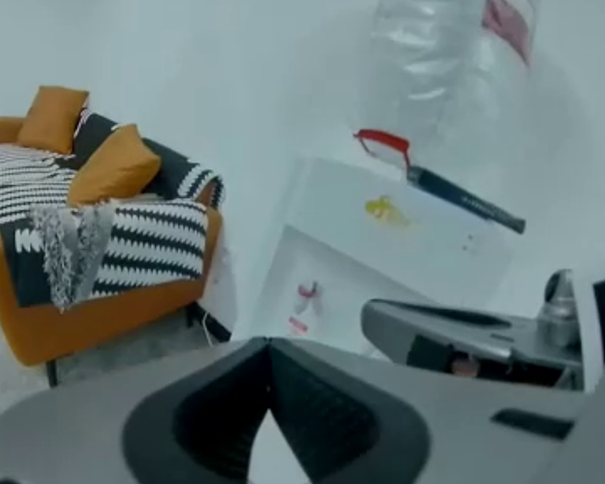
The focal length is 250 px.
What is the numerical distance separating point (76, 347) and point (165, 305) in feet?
1.032

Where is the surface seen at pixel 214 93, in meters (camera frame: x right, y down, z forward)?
(-0.302, -0.520, 0.759)

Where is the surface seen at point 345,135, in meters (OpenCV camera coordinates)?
(0.112, -0.267, 0.604)

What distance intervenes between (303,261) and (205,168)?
0.599m

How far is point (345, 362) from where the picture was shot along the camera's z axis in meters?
0.085

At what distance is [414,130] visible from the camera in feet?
0.990

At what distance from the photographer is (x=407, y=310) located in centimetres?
15.1

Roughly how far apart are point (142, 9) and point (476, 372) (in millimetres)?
1768

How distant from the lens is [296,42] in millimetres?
599

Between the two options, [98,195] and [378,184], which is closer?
[378,184]

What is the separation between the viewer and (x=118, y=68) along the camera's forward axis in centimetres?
101.5

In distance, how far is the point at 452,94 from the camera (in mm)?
265

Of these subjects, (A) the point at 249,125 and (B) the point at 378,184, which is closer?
(B) the point at 378,184

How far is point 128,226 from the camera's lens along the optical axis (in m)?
0.517

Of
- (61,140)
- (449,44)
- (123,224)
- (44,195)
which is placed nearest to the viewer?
(449,44)

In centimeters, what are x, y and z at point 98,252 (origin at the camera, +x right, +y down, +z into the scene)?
(-44.3, 3.4, 45.3)

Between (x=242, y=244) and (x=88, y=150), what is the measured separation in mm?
1142

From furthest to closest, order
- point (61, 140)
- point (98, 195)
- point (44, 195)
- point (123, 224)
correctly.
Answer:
1. point (61, 140)
2. point (44, 195)
3. point (98, 195)
4. point (123, 224)

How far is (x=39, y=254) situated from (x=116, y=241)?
17.3 cm

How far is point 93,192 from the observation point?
58.1 cm

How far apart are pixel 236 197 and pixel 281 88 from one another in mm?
372

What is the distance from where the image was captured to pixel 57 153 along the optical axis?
3.492 ft

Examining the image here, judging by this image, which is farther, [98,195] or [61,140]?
[61,140]
